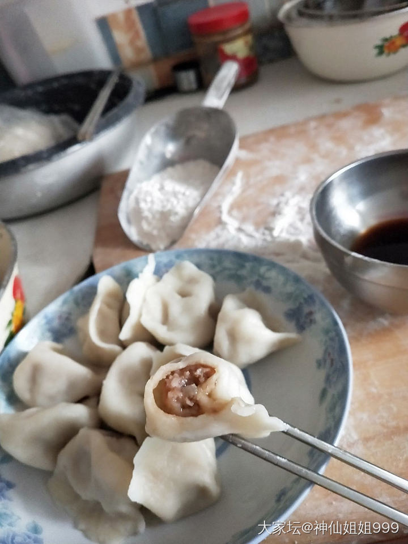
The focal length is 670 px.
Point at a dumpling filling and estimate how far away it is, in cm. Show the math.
Position in the image: (183, 390)
Edges: (164, 411), (206, 365)
Apparent size = √((206 − 164)² + (411 − 365)²) = 62 px
Physical size ≈ 3.1 cm
Distance = focal length × physical size ÷ apparent size = 670 × 3.1 ÷ 62 = 33.5 cm
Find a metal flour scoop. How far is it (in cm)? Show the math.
Position in the image: (186, 145)
Edges: (121, 225), (238, 67)
Apparent size = √((238 − 121)² + (225 − 67)²) = 197 px
Physical size ≈ 16.2 cm
Distance = focal length × physical size ÷ apparent size = 670 × 16.2 ÷ 197 = 55.1 cm
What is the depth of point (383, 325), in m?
0.386
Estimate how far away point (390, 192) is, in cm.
42.8
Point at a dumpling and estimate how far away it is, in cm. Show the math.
Position in the image: (203, 401)
Edges: (144, 392), (284, 424)
Apparent size = √((284 − 144)² + (424 − 392)²) = 144 px
Physical size ≈ 6.9 cm
Distance = focal length × physical size ÷ apparent size = 670 × 6.9 ÷ 144 = 32.1 cm
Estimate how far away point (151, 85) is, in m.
0.710
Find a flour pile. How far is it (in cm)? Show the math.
Position in the image: (168, 202)
Edges: (135, 238), (207, 161)
Apparent size = √((207 − 135)² + (238 − 161)²) = 105 px
Physical size ≈ 7.7 cm
Distance = focal length × physical size ÷ apparent size = 670 × 7.7 ÷ 105 = 49.1 cm
